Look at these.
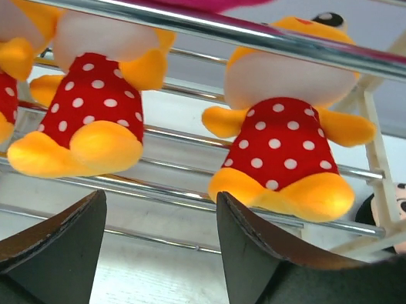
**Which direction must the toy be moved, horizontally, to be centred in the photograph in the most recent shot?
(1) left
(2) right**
(2) right

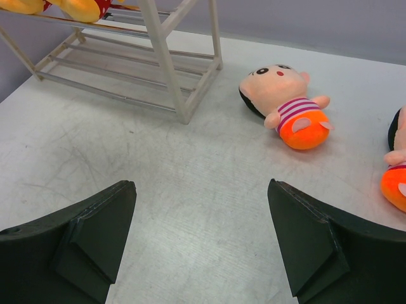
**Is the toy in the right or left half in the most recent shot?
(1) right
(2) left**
(1) right

